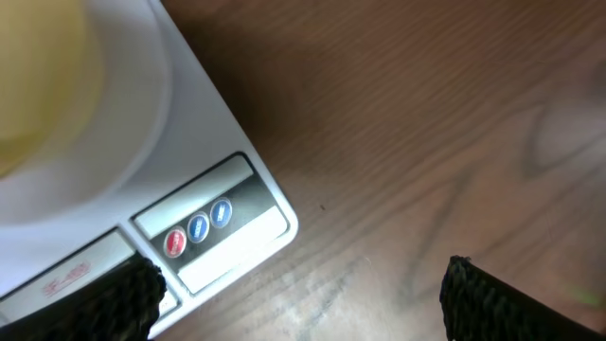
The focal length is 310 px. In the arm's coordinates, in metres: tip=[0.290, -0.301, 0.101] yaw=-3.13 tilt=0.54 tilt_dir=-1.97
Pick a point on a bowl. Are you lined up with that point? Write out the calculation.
Bowl: pixel (39, 77)
Spot straight below the gripper: (269, 234)
Gap right in the image ~ -0.101 m
Gap up in the image ~ 0.073 m
Image right, in the arm's axes = (cos(yaw), sin(yaw)) = (cos(-3.13), sin(-3.13)) = (-1.000, -0.012)
Image up, in the arm's axes = (-sin(yaw), cos(yaw)) = (0.012, -1.000)
Move = gap right * image right + gap up * image up = -0.101 * (-1.000, -0.012) + 0.073 * (0.012, -1.000) = (0.102, -0.072) m
New position = tip + move = (0.290, -0.301) + (0.102, -0.072) = (0.392, -0.373) m
Distance to move = sqrt(0.102**2 + (-0.072)**2) = 0.125 m
Lined up (within 0.02 m)? 0.125 >= 0.02, so no
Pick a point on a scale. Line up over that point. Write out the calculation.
Scale: pixel (189, 142)
Spot straight below the gripper: (269, 234)
Gap right in the image ~ -0.043 m
Gap up in the image ~ 0.051 m
Image right, in the arm's axes = (cos(yaw), sin(yaw)) = (cos(-3.13), sin(-3.13)) = (-1.000, -0.012)
Image up, in the arm's axes = (-sin(yaw), cos(yaw)) = (0.012, -1.000)
Move = gap right * image right + gap up * image up = -0.043 * (-1.000, -0.012) + 0.051 * (0.012, -1.000) = (0.044, -0.050) m
New position = tip + move = (0.290, -0.301) + (0.044, -0.050) = (0.334, -0.351) m
Distance to move = sqrt(0.044**2 + (-0.050)**2) = 0.067 m
Lined up before the move (within 0.02 m)? 0.067 >= 0.02, so no
